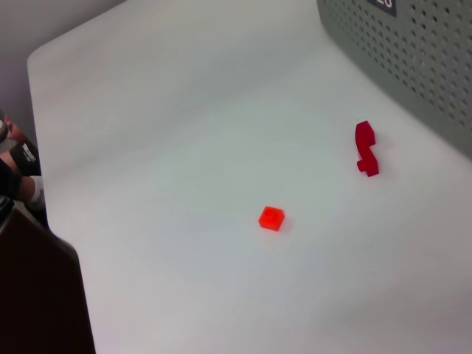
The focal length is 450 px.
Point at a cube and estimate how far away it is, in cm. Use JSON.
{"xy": [271, 217], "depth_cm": 35.8}
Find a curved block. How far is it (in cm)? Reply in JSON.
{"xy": [364, 149], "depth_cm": 36.7}
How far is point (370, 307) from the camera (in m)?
0.300
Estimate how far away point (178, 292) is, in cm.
35.7
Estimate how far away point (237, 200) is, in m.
0.394
